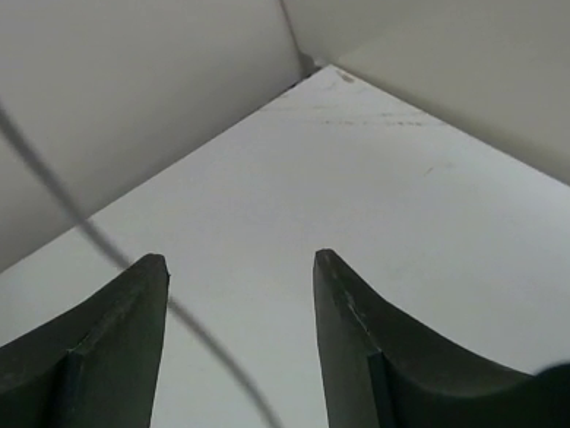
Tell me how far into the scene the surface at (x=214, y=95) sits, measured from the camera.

about 89.1 centimetres

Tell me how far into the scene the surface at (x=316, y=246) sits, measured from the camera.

about 59.7 centimetres

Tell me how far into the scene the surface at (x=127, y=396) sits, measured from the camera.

about 10.7 centimetres

